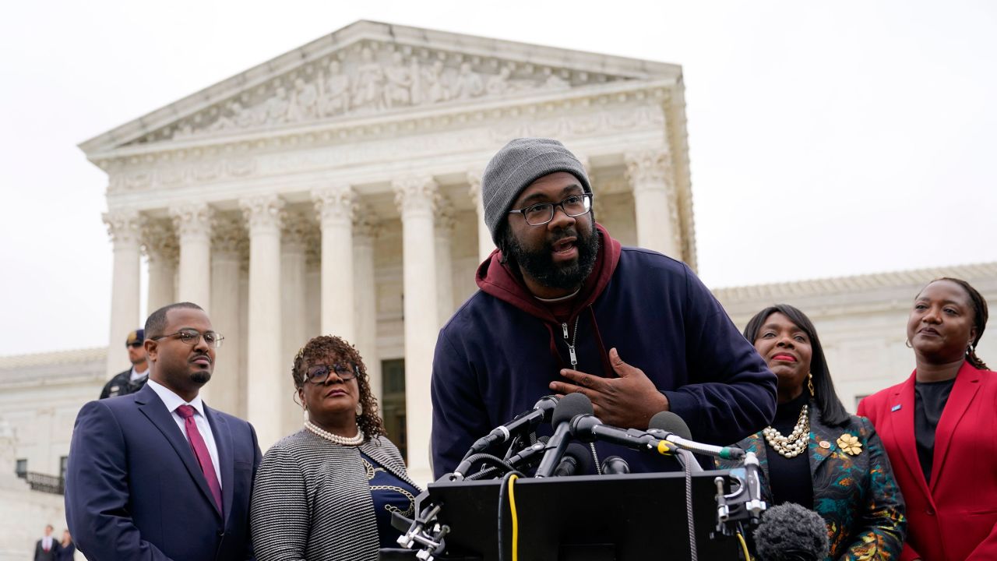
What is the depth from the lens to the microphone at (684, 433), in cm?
261.3
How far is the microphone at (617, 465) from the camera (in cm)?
276.8
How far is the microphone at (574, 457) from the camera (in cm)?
302.5
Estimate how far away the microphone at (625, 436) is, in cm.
263.7
